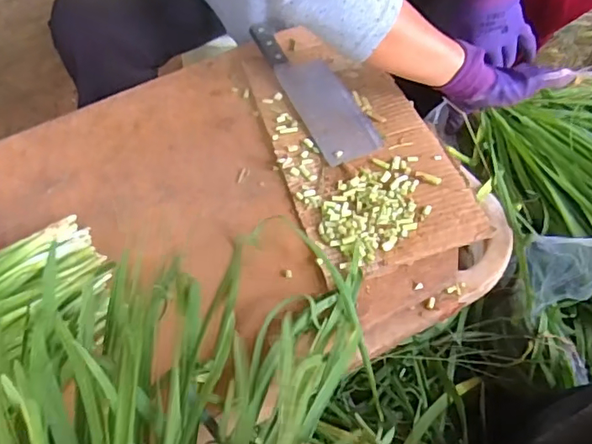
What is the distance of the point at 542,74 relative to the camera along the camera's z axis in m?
0.603

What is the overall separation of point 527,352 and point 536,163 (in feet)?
0.683

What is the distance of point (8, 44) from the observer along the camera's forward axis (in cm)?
152.1

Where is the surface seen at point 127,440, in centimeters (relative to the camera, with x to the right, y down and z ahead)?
(-9.8, 12.7, 30.7)

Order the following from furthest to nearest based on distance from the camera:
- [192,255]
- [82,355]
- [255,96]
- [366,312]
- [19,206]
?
[255,96], [19,206], [192,255], [366,312], [82,355]

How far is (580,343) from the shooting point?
544mm

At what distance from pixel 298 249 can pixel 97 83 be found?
373 millimetres

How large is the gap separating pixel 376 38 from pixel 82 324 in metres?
0.369

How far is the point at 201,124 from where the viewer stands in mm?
647

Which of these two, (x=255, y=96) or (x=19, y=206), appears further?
(x=255, y=96)

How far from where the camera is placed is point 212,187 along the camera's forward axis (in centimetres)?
58.1

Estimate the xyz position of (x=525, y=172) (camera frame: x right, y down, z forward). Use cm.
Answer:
(26.0, -5.6, 59.9)

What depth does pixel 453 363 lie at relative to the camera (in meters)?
0.565

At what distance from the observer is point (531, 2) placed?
2.854 ft

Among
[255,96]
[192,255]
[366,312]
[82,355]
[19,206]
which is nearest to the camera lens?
[82,355]

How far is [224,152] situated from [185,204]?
8.4 centimetres

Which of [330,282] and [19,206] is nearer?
[330,282]

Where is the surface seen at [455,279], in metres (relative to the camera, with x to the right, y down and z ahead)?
(0.151, 0.055, 0.500)

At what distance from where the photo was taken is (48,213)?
1.919 feet

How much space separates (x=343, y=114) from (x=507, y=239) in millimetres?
231

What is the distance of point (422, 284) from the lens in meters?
0.488

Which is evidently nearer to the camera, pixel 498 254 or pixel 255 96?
pixel 498 254

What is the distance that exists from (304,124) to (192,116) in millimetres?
147
